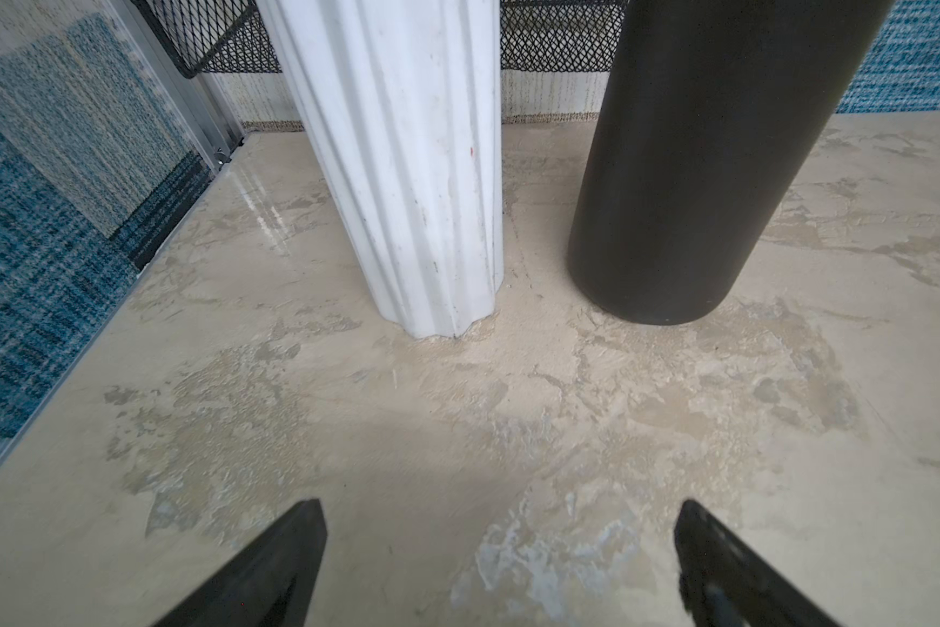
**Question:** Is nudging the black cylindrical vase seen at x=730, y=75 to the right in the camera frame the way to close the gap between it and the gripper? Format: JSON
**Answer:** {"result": "no"}

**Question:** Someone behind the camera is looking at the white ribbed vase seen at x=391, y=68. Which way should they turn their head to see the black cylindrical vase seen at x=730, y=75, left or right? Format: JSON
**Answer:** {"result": "right"}

